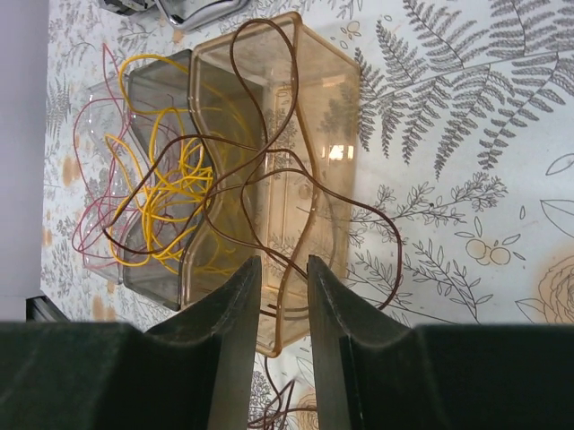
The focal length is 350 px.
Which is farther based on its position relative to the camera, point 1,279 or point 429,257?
point 1,279

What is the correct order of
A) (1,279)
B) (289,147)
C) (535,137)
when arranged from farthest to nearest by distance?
(1,279) → (289,147) → (535,137)

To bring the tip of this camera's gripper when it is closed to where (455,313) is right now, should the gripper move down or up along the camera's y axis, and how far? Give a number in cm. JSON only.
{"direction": "down", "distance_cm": 2.8}

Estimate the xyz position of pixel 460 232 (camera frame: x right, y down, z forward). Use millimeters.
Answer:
(85, 7, 173)

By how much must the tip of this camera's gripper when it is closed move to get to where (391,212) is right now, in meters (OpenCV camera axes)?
(0.059, -0.023, 0.046)

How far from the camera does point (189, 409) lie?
55 mm

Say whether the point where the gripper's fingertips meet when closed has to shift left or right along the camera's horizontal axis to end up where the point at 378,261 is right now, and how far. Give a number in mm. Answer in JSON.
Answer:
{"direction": "right", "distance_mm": 54}

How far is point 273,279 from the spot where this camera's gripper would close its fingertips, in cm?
10.8

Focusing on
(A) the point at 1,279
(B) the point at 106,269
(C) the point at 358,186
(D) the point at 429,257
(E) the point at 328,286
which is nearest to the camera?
(E) the point at 328,286

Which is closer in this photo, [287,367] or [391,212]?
[391,212]

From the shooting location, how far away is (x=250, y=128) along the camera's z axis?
24.6 cm

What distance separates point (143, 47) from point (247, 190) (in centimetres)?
23.8

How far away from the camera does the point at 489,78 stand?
0.534ft

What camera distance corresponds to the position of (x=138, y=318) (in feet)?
1.282

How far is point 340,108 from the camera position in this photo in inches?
8.45

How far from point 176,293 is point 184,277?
33 millimetres

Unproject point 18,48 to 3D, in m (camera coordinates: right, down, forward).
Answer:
(-0.458, -0.290, 0.594)

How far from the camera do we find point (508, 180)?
15.9cm

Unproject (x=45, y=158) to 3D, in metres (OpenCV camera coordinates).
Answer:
(-0.449, -0.113, 0.647)

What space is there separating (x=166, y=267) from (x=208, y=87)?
13.2 centimetres

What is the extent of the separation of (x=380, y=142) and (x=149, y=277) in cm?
19.0

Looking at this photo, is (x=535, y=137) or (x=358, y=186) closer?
(x=535, y=137)

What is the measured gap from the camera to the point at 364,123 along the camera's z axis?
0.673 ft

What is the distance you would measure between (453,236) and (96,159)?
0.444 meters

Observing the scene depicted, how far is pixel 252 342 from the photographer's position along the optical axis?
0.366ft

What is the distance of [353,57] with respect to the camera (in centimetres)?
20.9

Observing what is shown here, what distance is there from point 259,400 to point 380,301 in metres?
0.135
